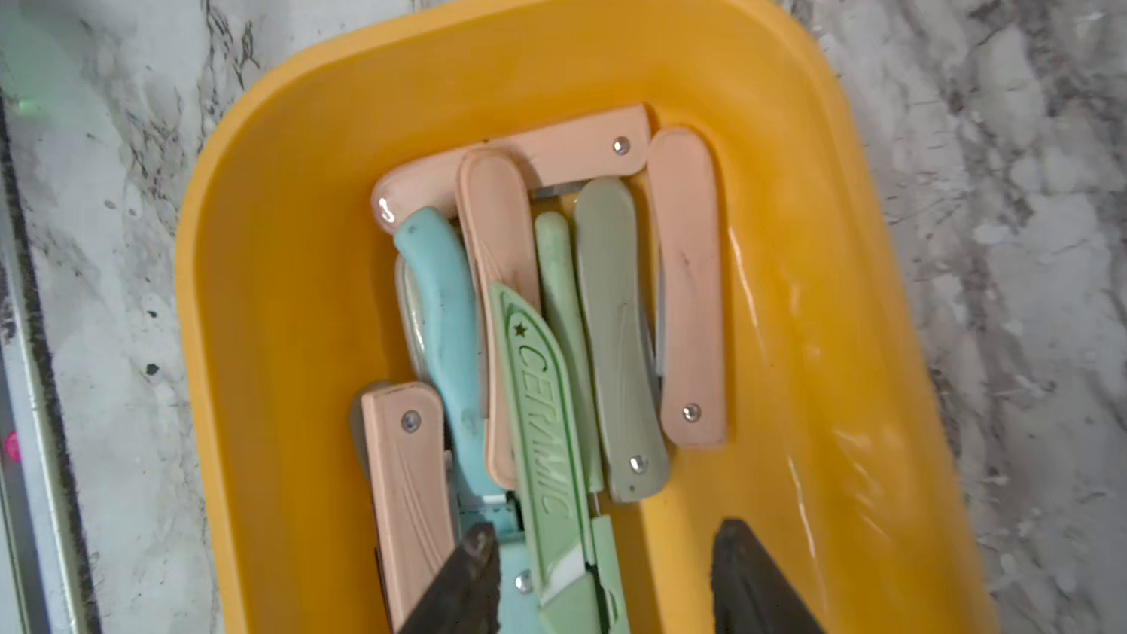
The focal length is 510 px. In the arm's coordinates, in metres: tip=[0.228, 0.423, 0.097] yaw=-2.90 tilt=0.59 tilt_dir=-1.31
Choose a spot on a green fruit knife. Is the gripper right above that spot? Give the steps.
Green fruit knife: at (544, 410)
Spot straight below the gripper: (599, 470)
Error right in the image ≈ -0.016 m
Error up in the image ≈ 0.017 m
Image right, in the arm's axes = (cos(yaw), sin(yaw)) = (cos(-2.90), sin(-2.90)) = (-0.971, -0.239)
Image up, in the arm's axes = (-sin(yaw), cos(yaw)) = (0.239, -0.971)
Move = error right * image right + error up * image up = -0.016 * (-0.971, -0.239) + 0.017 * (0.239, -0.971) = (0.020, -0.013) m
New position = tip + move = (0.228, 0.423) + (0.020, -0.013) = (0.248, 0.410) m
Length of the move = sqrt(0.020^2 + (-0.013)^2) = 0.024 m
Lined up (within 0.02 m)? 0.024 >= 0.02, so no
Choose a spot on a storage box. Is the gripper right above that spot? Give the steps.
Storage box: at (415, 42)
Spot straight below the gripper: (599, 470)
Error right in the image ≈ -0.044 m
Error up in the image ≈ 0.104 m
Image right, in the arm's axes = (cos(yaw), sin(yaw)) = (cos(-2.90), sin(-2.90)) = (-0.971, -0.239)
Image up, in the arm's axes = (-sin(yaw), cos(yaw)) = (0.239, -0.971)
Move = error right * image right + error up * image up = -0.044 * (-0.971, -0.239) + 0.104 * (0.239, -0.971) = (0.068, -0.090) m
New position = tip + move = (0.228, 0.423) + (0.068, -0.090) = (0.296, 0.333) m
Length of the move = sqrt(0.068^2 + (-0.090)^2) = 0.113 m
Lined up (within 0.02 m)? 0.113 >= 0.02, so no
